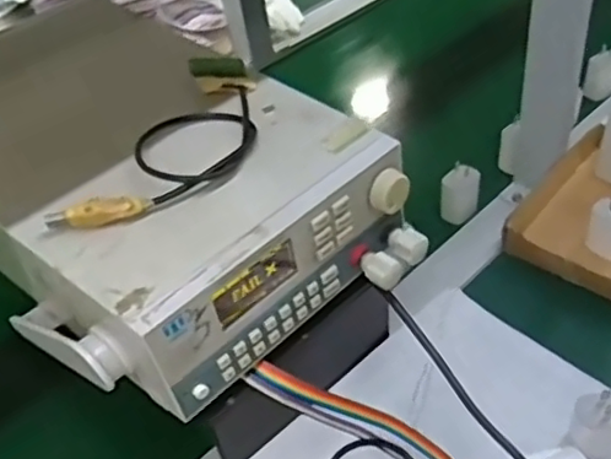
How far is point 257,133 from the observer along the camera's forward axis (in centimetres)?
50.4

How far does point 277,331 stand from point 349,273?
0.068 m

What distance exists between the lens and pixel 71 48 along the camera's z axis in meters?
0.502

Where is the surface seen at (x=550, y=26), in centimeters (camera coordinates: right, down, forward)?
(21.9, -17.9, 62.8)

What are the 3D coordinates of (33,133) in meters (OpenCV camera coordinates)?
(-0.168, -0.058, 0.500)

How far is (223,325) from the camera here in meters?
0.441

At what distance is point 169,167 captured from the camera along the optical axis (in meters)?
0.474

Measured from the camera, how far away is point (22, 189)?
19.64 inches

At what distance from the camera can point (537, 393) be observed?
0.561 metres

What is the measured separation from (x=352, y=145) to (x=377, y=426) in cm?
19.7

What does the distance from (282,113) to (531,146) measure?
0.311 m

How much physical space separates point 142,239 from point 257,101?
14.6cm

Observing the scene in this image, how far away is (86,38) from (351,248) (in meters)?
0.216

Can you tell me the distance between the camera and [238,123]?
0.507 metres

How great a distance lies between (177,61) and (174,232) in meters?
0.152

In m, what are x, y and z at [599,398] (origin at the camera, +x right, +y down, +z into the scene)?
(0.216, 0.123, 0.483)

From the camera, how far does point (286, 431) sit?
486 millimetres

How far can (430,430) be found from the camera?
1.864 ft
